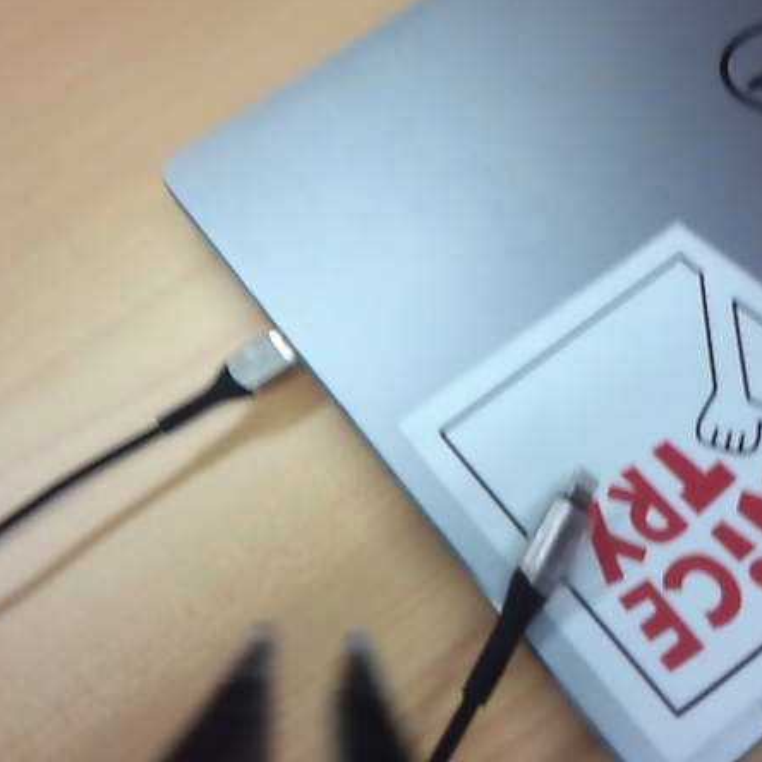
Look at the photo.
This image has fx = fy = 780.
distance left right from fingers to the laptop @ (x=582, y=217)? Right: 2.4 inches.
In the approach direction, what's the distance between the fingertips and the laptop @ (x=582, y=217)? About 5.4 inches.
